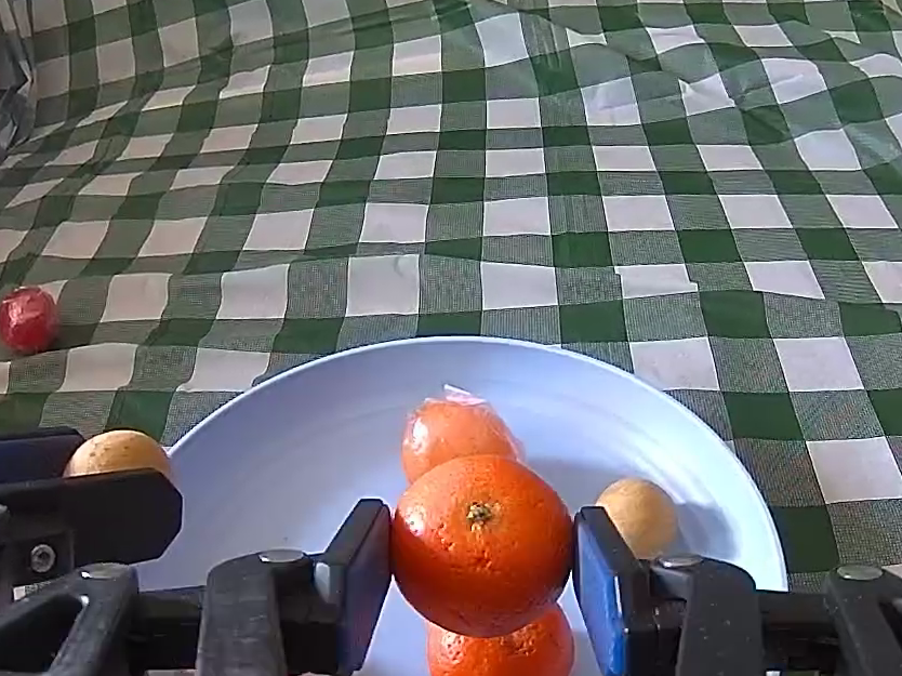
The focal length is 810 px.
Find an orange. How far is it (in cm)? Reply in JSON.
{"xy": [477, 532], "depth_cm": 13.4}
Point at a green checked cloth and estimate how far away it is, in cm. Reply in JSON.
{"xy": [837, 24], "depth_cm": 50.4}
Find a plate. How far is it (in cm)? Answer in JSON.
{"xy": [284, 459], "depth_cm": 27.6}
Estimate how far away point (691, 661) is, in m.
0.07
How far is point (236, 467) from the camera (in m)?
0.27
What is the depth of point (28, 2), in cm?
55.4
